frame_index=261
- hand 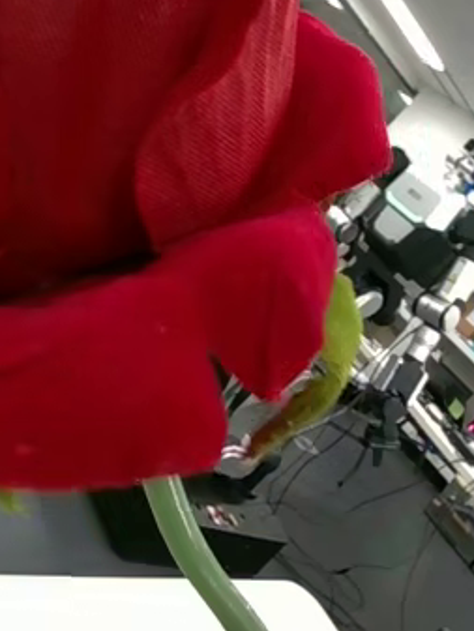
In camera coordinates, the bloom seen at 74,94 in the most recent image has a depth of nine centimetres.
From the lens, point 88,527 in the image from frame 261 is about two hundred twenty centimetres away.
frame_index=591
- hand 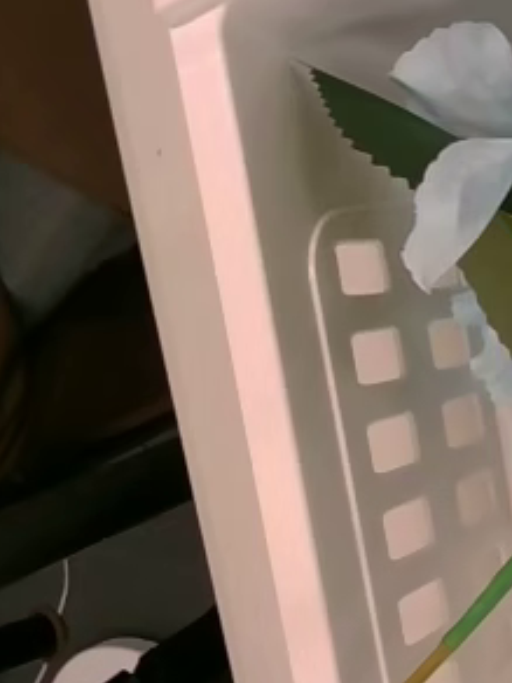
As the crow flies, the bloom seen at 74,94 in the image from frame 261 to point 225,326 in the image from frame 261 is three centimetres.
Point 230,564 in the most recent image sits forty centimetres from the camera.
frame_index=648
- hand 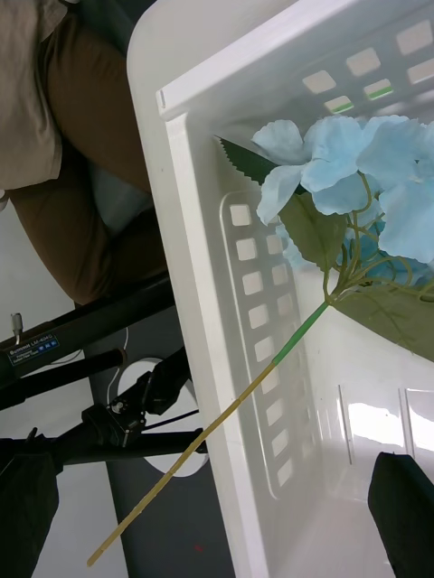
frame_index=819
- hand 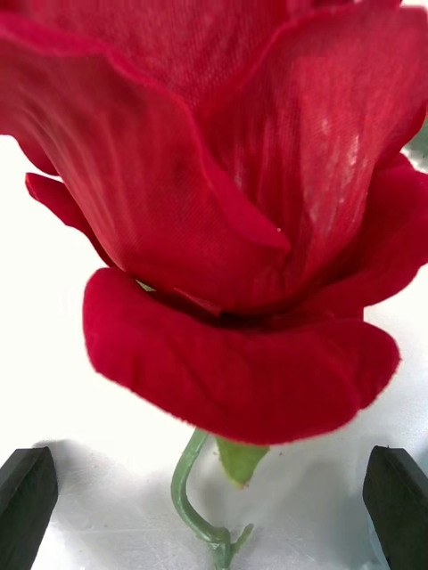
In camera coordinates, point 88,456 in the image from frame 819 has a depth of eleven centimetres.
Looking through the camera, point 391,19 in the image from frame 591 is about twenty-five centimetres away.
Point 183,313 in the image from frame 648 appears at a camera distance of forty centimetres.
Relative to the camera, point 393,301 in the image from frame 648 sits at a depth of twenty-three centimetres.
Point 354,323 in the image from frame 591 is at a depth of twenty-six centimetres.
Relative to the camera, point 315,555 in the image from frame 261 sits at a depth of three hundred ten centimetres.
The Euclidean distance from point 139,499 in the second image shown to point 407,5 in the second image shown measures thirty-five centimetres.
